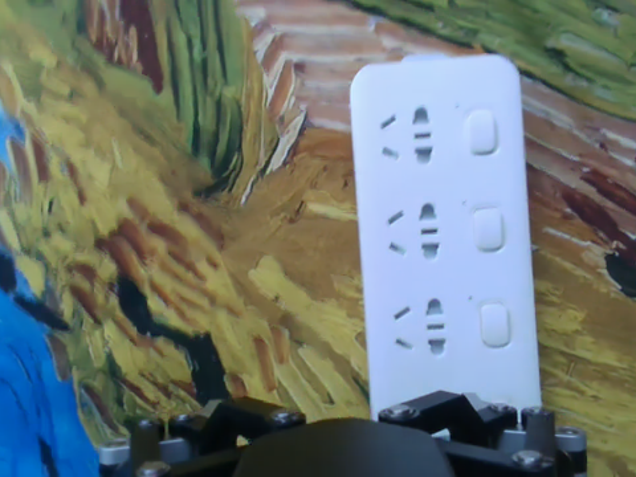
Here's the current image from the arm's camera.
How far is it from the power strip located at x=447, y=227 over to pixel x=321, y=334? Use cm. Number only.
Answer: 8.1
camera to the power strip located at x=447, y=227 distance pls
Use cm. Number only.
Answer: 25.3
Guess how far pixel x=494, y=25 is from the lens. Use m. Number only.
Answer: 0.277
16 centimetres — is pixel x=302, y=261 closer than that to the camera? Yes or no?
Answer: no
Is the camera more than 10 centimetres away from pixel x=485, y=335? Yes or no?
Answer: yes
